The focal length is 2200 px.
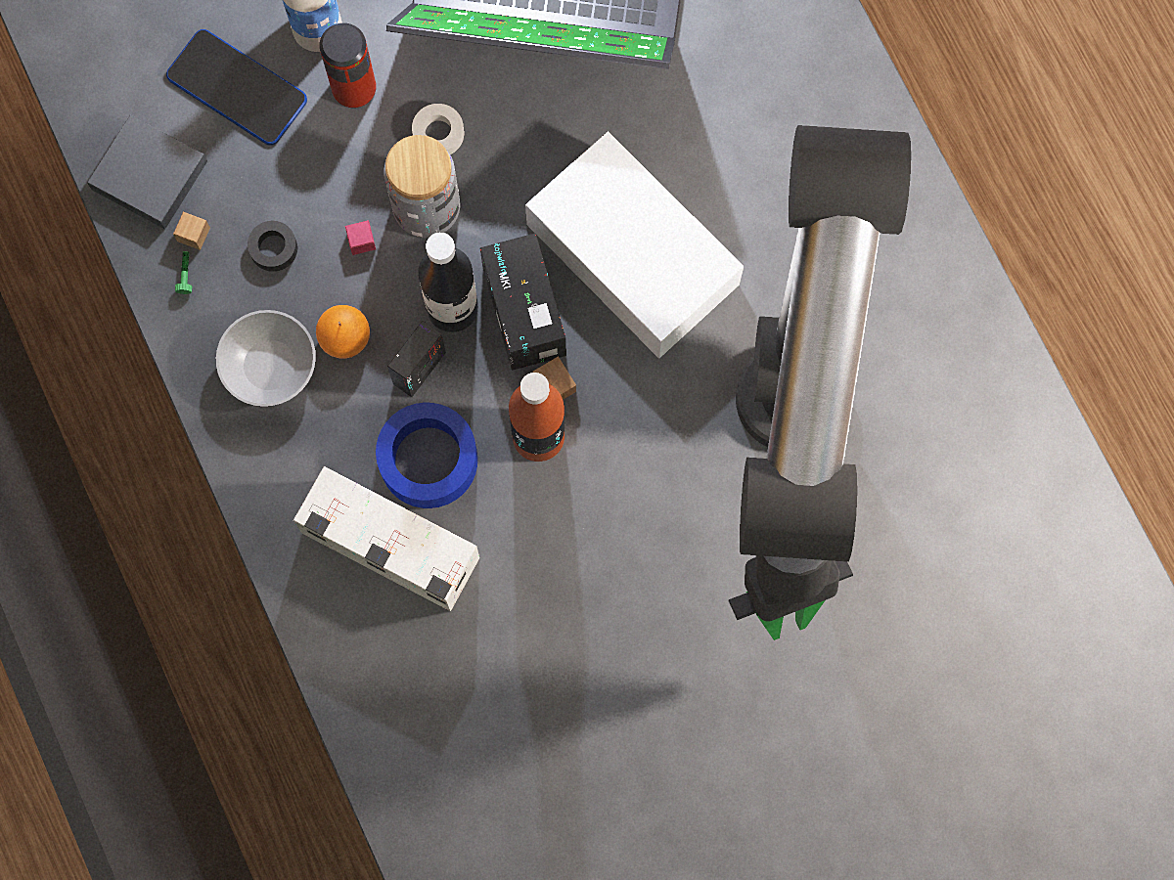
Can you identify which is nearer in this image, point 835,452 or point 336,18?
point 835,452

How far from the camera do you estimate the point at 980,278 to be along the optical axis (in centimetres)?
256.0

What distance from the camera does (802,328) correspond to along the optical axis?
2001 millimetres

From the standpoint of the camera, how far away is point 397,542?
2.41 m

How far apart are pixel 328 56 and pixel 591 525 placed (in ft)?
1.99

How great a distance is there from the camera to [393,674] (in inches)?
96.63

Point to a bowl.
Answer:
(265, 358)

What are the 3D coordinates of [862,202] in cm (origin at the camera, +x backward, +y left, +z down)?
(-196.6, -24.7, -21.2)

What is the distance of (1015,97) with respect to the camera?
3.26 meters

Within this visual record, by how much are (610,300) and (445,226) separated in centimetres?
21.4

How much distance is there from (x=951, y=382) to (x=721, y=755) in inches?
19.91

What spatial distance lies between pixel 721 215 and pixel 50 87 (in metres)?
0.81

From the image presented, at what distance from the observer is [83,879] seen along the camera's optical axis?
9.852 ft

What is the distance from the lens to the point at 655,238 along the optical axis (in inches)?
98.10

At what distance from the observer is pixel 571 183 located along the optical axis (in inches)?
98.66

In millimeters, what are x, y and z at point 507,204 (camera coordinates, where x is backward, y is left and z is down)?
(-2578, 94, -276)

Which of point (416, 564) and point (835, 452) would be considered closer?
point (835, 452)

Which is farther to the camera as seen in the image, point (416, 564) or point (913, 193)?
point (913, 193)
